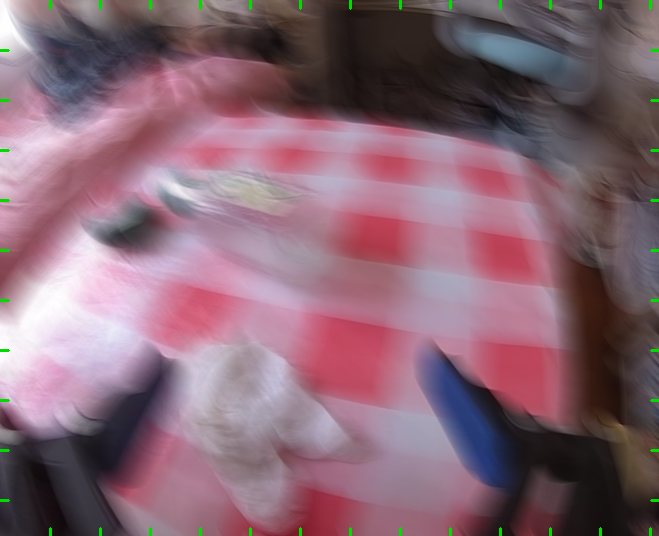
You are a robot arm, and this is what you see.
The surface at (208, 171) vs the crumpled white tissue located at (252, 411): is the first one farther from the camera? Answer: Yes.
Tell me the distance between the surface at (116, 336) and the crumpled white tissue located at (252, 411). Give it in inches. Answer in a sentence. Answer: The surface at (116, 336) and the crumpled white tissue located at (252, 411) sit about 5.1 inches from each other.
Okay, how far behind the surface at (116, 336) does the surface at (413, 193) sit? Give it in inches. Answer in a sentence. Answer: The additional distance from the camera to the surface at (413, 193), beyond the surface at (116, 336), is 3.6 inches.
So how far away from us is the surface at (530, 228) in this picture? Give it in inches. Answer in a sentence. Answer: By my estimate, the surface at (530, 228) is 9.8 inches from the camera.
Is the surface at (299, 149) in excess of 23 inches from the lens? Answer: No.
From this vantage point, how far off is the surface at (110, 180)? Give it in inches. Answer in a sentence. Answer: From the lens, the surface at (110, 180) is about 13.3 inches away.
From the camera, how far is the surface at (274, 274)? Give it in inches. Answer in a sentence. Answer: In this image, the depth of the surface at (274, 274) is roughly 8.9 inches.
